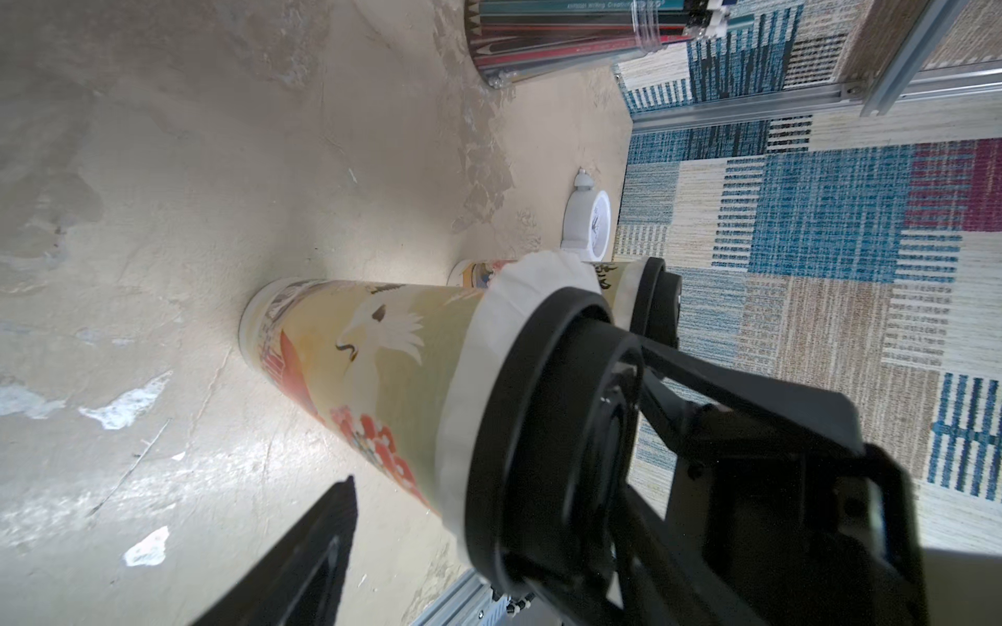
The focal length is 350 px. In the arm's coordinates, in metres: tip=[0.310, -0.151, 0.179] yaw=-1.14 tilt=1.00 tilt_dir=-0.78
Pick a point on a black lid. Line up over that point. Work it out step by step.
Black lid: at (520, 405)
Going straight down, the gripper lands at: (377, 448)
Offset right in the image ~ -0.001 m
Offset up in the image ~ 0.029 m
Image right, in the arm's axes = (cos(yaw), sin(yaw)) = (cos(-1.14), sin(-1.14)) = (0.418, -0.909)
Image up, in the arm's axes = (-sin(yaw), cos(yaw)) = (0.909, 0.418)
Move = offset right * image right + offset up * image up = -0.001 * (0.418, -0.909) + 0.029 * (0.909, 0.418) = (0.026, 0.013) m
Target = tip + move = (0.310, -0.151) + (0.026, 0.013) = (0.336, -0.138) m
Distance to move = sqrt(0.026**2 + 0.013**2) = 0.029 m
Lined up before the move (within 0.02 m)? 0.029 >= 0.02, so no
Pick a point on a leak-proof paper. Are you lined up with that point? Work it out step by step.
Leak-proof paper: at (465, 429)
Going straight down, the gripper lands at: (377, 448)
Offset right in the image ~ -0.007 m, ignoring height (the point only appears right of the landing spot because of the viewpoint)
Offset up in the image ~ 0.022 m
Image right, in the arm's axes = (cos(yaw), sin(yaw)) = (cos(-1.14), sin(-1.14)) = (0.418, -0.909)
Image up, in the arm's axes = (-sin(yaw), cos(yaw)) = (0.909, 0.418)
Move = offset right * image right + offset up * image up = -0.007 * (0.418, -0.909) + 0.022 * (0.909, 0.418) = (0.017, 0.016) m
Target = tip + move = (0.310, -0.151) + (0.017, 0.016) = (0.327, -0.135) m
Distance to move = sqrt(0.017**2 + 0.016**2) = 0.023 m
Lined up (within 0.02 m)? 0.023 >= 0.02, so no
